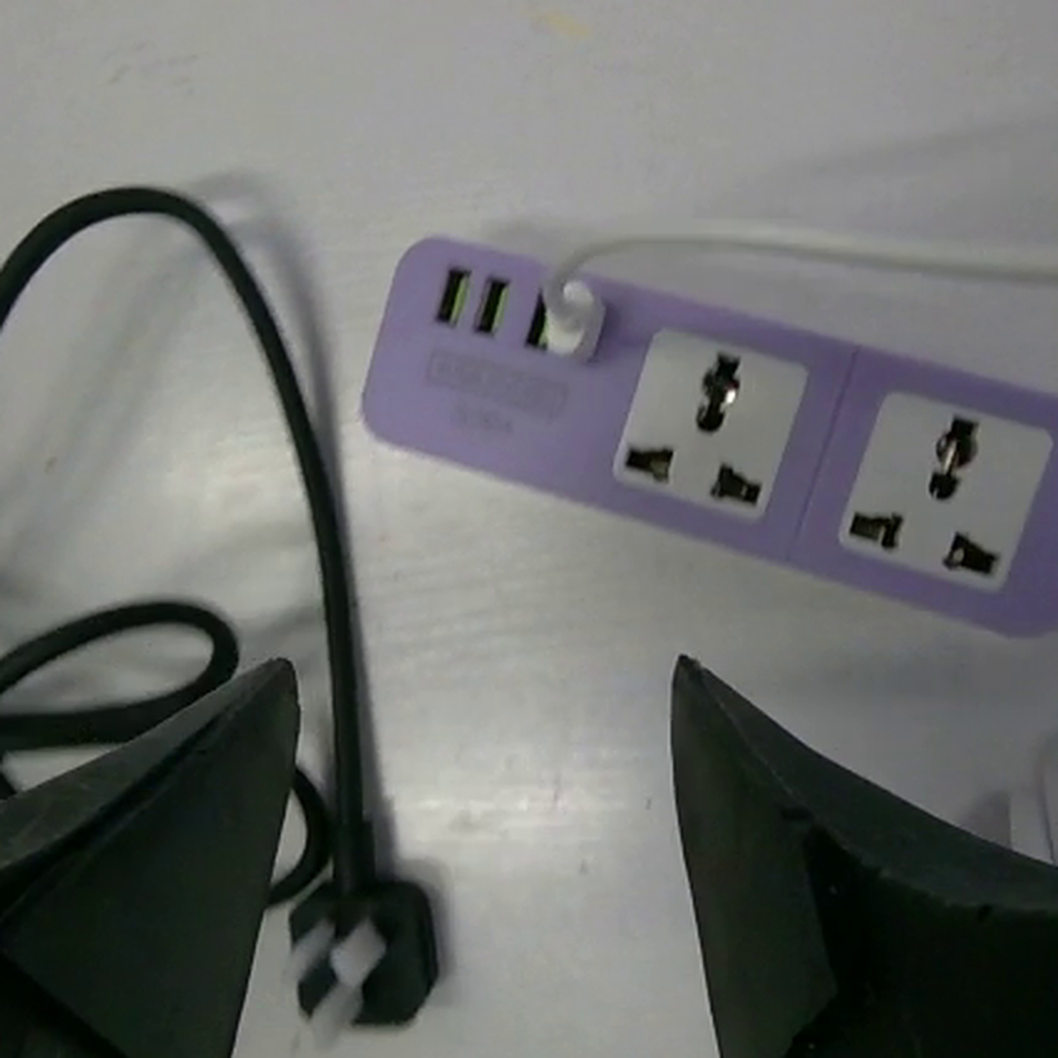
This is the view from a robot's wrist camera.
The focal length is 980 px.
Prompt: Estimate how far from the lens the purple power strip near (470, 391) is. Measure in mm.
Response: 220 mm

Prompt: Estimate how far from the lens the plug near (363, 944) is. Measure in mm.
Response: 242 mm

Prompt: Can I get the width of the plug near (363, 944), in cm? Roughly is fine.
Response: 4 cm

